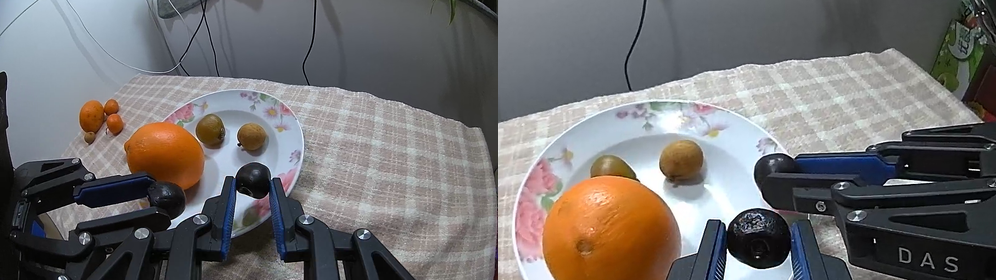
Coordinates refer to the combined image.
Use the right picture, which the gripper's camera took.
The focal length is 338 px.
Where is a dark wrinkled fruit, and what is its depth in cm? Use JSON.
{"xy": [758, 237], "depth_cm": 11.9}
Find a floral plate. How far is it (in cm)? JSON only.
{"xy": [655, 119], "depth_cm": 24.4}
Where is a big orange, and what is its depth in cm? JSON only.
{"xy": [610, 243], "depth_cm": 11.5}
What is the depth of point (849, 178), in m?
0.14
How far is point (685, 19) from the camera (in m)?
0.45
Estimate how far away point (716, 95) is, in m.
0.32
